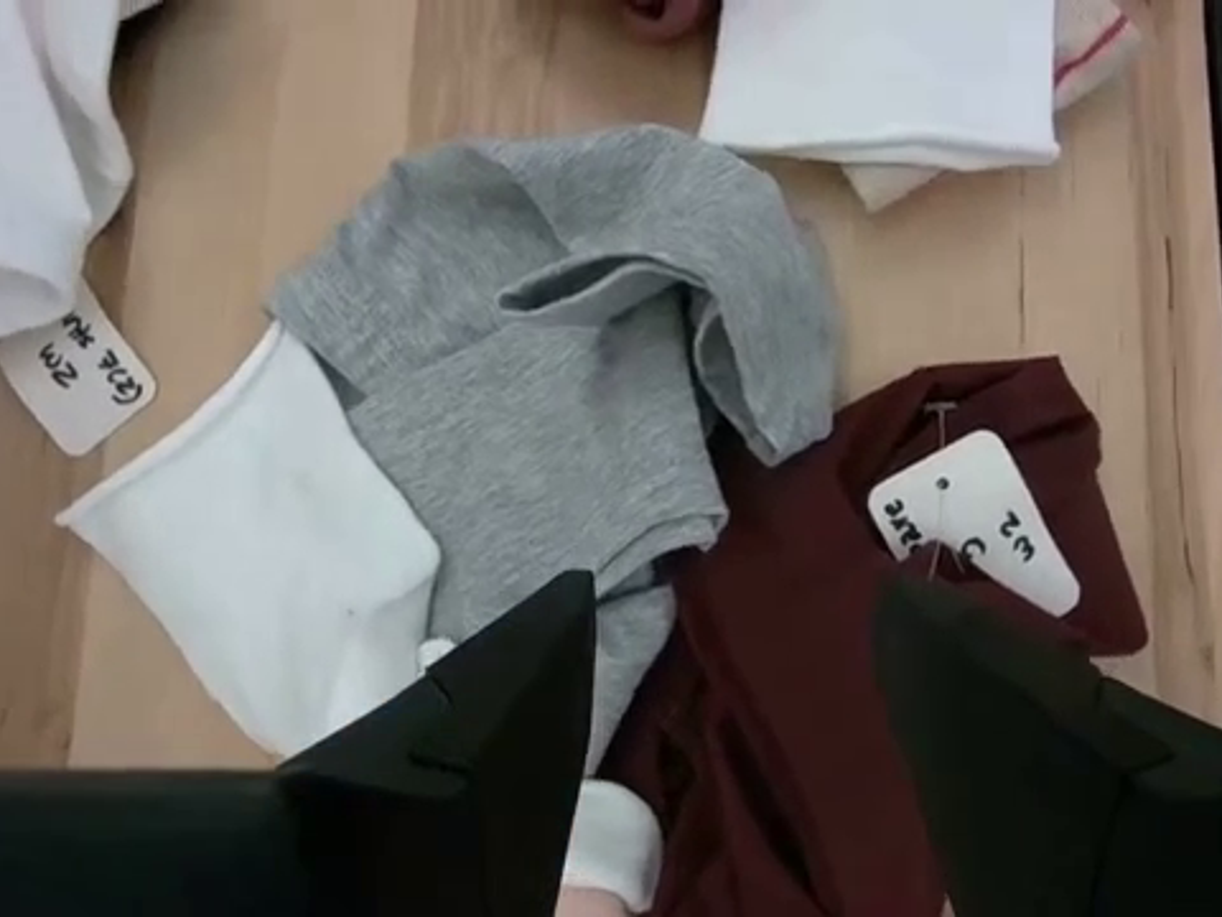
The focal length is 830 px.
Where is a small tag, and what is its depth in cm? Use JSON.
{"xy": [77, 378], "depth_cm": 24.8}
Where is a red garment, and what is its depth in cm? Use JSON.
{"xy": [757, 755], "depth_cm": 17.3}
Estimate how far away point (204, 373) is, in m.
0.247
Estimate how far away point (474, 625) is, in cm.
20.3
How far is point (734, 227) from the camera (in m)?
0.172
